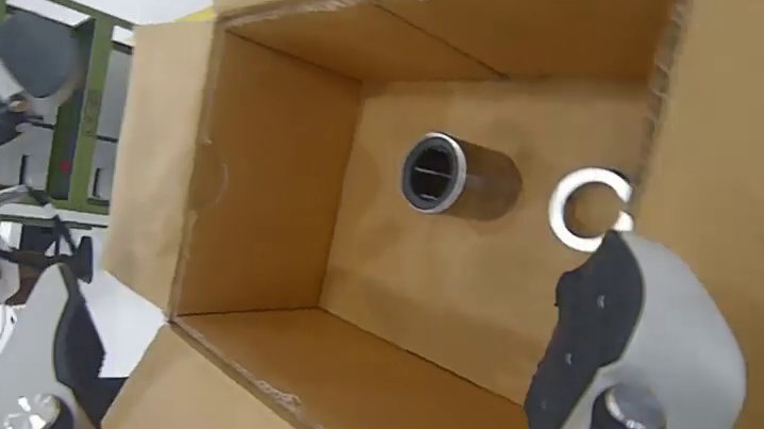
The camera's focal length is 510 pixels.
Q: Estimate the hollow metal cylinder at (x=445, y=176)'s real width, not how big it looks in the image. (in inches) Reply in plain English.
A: The hollow metal cylinder at (x=445, y=176) is roughly 1.8 in across.
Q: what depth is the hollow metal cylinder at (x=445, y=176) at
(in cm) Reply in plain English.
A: The camera is separated from the hollow metal cylinder at (x=445, y=176) by 33.2 cm.
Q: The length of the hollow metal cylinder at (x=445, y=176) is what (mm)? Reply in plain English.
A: The overall length of the hollow metal cylinder at (x=445, y=176) works out to 84 mm.
